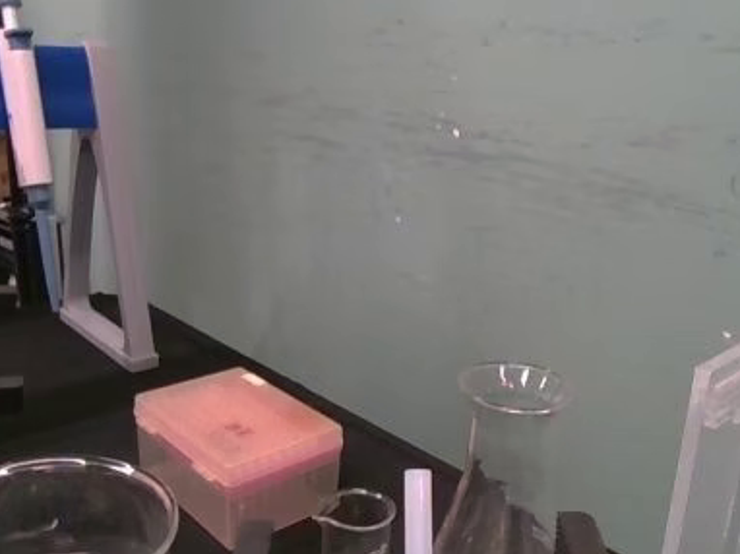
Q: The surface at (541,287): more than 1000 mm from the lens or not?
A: No
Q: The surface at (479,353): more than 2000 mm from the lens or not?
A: No
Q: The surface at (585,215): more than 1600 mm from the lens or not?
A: No
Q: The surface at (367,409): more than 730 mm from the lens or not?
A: Yes
